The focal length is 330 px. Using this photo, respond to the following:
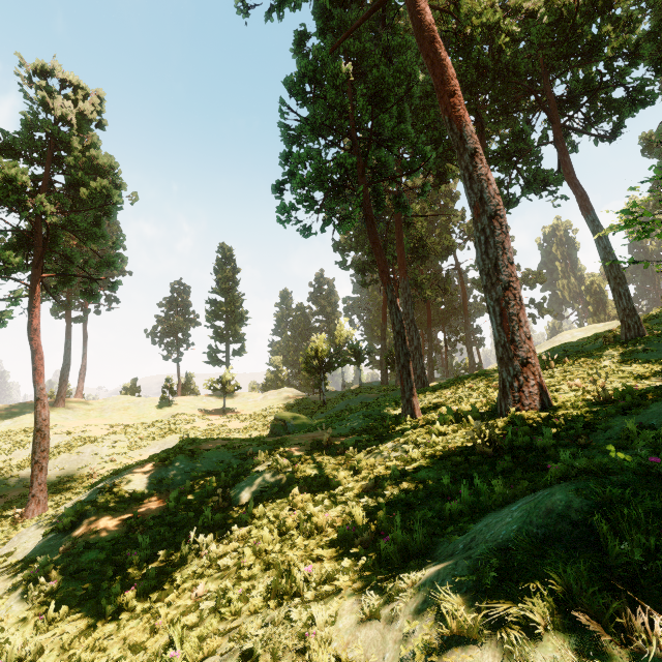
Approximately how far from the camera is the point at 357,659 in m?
2.90

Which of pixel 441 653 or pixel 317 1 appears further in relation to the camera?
pixel 317 1

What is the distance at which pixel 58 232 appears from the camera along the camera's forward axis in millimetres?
20062

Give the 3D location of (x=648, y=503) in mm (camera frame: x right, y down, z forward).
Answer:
(2645, 1437, 2762)

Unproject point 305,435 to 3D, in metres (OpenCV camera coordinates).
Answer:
(-1.13, 4.67, 14.72)

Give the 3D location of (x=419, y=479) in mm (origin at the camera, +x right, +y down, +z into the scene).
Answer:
(2020, 3390, 7559)

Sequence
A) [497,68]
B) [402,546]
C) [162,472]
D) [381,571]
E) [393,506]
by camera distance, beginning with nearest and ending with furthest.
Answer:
[381,571] < [402,546] < [393,506] < [162,472] < [497,68]

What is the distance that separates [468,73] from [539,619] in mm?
26449

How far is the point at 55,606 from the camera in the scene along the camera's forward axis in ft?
22.2

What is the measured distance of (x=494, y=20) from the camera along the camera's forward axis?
19516 millimetres

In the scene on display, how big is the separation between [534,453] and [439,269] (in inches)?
2077

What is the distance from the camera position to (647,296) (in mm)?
78688

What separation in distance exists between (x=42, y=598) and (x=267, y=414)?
26144 mm

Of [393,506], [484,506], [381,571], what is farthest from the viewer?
[393,506]

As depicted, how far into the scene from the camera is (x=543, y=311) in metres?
55.3

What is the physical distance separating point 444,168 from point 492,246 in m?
21.6

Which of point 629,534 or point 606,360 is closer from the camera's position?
point 629,534

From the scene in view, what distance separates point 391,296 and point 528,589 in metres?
12.5

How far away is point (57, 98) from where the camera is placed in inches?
722

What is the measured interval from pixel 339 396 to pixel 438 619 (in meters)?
34.9

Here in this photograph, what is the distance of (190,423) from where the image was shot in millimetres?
29250

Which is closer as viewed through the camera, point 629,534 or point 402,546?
point 629,534

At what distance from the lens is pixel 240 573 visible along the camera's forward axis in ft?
20.7
